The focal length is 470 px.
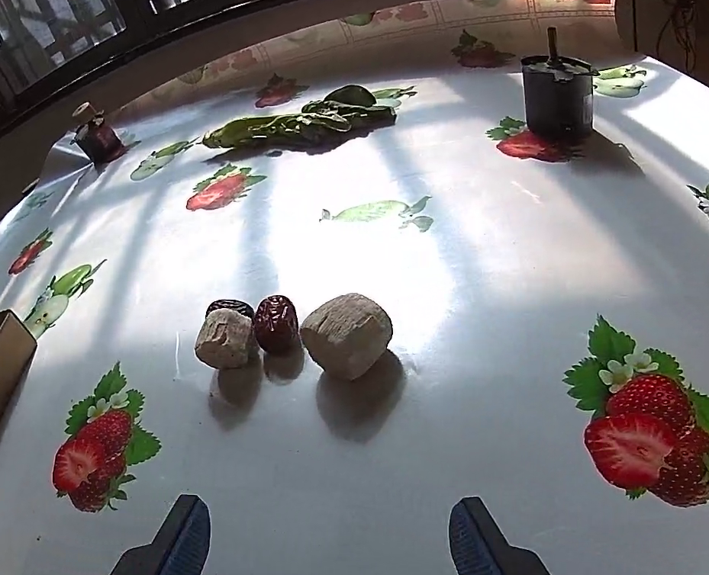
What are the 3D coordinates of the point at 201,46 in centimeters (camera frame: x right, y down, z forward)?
(-40.6, -69.9, 115.1)

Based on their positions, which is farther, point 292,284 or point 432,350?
point 292,284

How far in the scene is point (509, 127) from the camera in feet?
1.222

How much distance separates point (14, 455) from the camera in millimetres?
221

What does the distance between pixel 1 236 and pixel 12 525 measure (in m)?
0.510

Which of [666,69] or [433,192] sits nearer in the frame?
[433,192]

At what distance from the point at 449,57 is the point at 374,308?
47.8 centimetres

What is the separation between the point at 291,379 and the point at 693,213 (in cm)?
27.0

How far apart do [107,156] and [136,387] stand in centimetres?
54.7

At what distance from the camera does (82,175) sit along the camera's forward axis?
0.628 metres

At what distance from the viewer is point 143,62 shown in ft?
3.851

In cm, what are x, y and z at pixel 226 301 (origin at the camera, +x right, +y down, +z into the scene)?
(-6.8, 0.6, 24.3)

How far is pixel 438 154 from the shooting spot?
0.354 meters

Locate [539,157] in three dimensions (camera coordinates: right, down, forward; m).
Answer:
(0.137, -0.102, 0.324)

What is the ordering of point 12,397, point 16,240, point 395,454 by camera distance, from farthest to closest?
point 16,240
point 12,397
point 395,454

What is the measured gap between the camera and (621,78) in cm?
41.7

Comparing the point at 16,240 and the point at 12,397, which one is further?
the point at 16,240

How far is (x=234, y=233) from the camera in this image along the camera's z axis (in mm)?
330

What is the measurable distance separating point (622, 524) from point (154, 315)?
0.912ft

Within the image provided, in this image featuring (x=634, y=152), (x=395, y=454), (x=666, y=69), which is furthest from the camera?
(x=666, y=69)

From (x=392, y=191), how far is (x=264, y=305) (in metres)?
0.138

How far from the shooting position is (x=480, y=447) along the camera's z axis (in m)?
0.167

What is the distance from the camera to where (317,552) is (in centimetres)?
14.9
